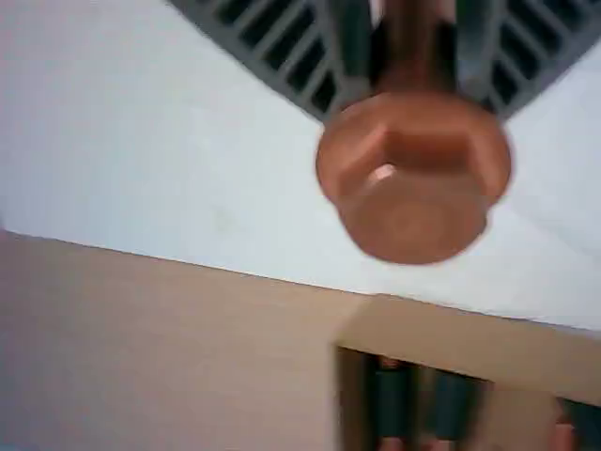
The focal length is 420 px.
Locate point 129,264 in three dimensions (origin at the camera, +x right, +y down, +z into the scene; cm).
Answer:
(-12.9, 2.9, 32.0)

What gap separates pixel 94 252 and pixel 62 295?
0.037 meters

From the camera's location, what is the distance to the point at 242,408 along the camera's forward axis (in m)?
0.303

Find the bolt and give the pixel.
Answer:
(413, 178)

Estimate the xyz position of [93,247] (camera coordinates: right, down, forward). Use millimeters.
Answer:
(-154, 16, 317)

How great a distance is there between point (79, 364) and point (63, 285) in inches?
2.22

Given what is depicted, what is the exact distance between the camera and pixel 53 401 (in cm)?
27.0

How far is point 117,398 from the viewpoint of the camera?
0.282 meters

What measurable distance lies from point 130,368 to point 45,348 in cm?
5.5

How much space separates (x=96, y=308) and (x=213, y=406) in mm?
107

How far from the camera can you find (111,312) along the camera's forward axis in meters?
0.302

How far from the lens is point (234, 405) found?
30.2cm

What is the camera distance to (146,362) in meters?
0.296

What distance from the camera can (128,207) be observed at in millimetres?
339

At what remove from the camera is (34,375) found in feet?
0.893
